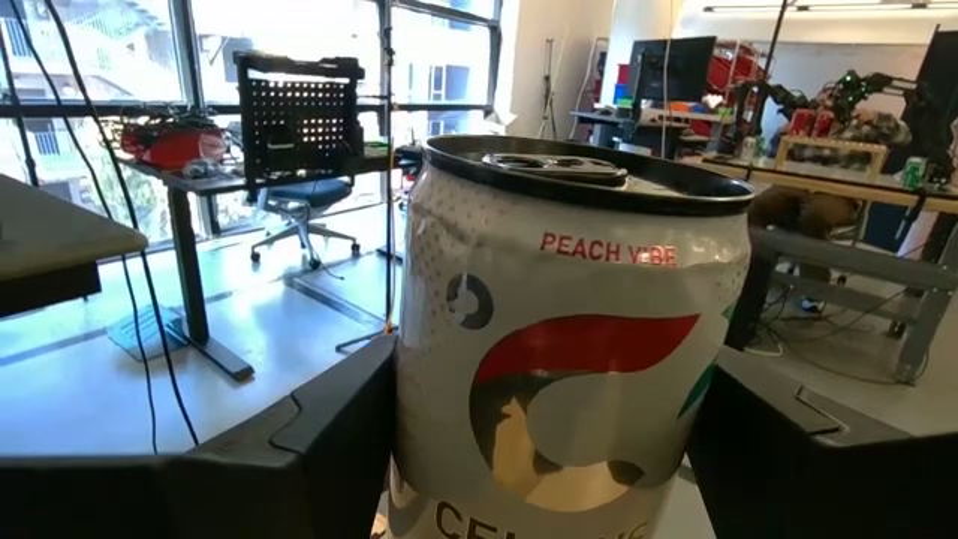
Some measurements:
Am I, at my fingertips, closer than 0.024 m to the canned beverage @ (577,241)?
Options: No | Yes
No
